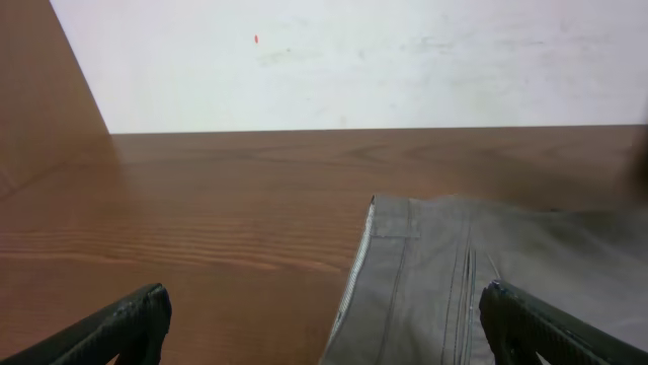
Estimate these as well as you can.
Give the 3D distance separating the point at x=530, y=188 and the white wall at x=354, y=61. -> 0.314 m
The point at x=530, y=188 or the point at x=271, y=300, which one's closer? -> the point at x=271, y=300
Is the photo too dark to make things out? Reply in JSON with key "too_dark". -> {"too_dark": false}
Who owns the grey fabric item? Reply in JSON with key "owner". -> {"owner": "can't tell from the photo"}
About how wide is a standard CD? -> A standard CD is about 12 cm across.
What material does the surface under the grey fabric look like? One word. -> Wood
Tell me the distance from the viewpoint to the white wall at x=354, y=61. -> 0.527 m
